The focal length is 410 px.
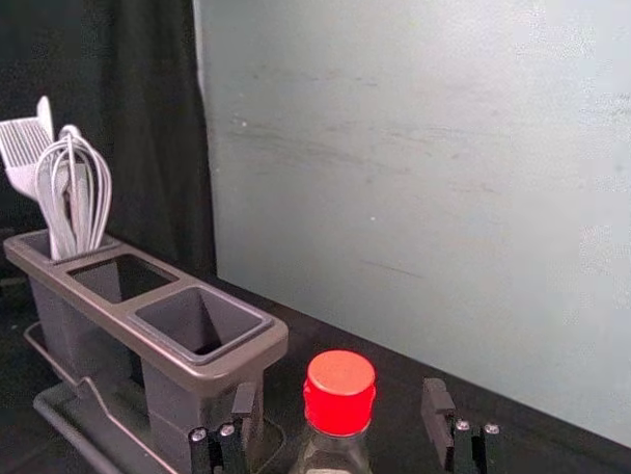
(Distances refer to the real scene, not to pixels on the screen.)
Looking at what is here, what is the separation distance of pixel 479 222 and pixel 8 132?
630 mm

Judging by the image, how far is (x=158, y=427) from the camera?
24.2 centimetres

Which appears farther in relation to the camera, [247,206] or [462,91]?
[247,206]

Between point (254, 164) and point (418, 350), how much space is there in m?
0.527

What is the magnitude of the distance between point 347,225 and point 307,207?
0.321 feet

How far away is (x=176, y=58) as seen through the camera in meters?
0.857

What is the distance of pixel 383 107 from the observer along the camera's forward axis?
70.6cm

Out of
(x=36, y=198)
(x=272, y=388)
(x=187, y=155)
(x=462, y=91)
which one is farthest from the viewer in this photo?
(x=187, y=155)

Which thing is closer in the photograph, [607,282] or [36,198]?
[36,198]

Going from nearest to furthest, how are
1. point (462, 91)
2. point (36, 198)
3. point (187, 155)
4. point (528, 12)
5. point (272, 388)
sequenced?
point (36, 198) < point (272, 388) < point (528, 12) < point (462, 91) < point (187, 155)

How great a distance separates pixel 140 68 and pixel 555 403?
1.008 metres

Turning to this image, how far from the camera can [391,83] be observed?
2.248 ft

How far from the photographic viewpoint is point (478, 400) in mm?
407

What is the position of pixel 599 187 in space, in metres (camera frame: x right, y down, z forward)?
(0.398, -0.069, 0.572)

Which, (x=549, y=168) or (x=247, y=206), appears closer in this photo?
(x=549, y=168)

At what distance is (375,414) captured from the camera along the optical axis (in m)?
0.392

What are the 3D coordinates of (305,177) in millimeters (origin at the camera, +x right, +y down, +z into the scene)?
(-20, -122, 842)

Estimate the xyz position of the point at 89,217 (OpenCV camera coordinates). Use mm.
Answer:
(-161, -14, 289)

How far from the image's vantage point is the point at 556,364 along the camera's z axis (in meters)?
0.683

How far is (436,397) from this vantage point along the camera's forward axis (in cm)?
14.4

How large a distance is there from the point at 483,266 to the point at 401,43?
0.393 metres

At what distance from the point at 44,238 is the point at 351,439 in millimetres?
277

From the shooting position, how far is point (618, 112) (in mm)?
535
